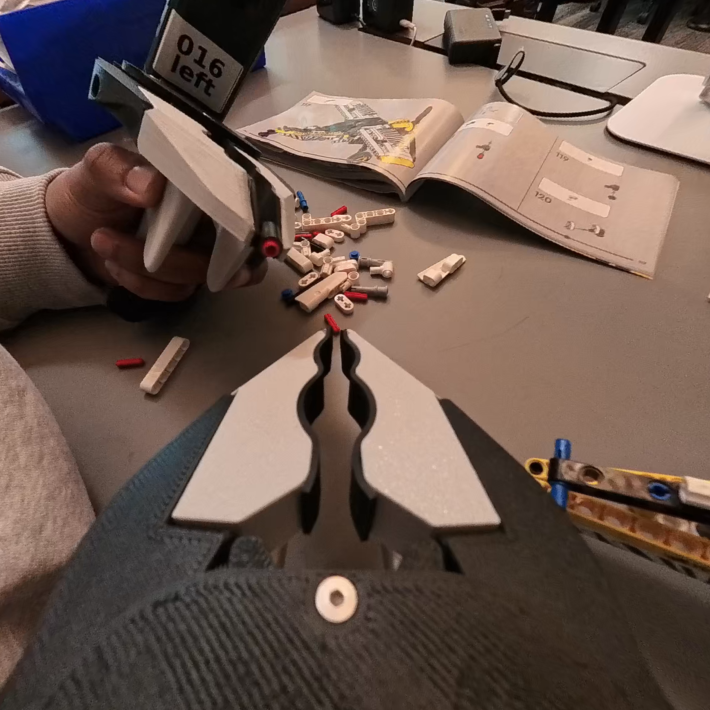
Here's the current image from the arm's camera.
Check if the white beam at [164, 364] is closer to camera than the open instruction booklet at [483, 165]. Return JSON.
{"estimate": true}

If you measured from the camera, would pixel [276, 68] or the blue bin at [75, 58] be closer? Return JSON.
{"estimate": "blue bin at [75, 58]"}

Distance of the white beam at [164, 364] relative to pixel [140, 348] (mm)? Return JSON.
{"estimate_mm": 32}

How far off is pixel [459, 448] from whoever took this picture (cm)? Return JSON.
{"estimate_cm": 8.0}

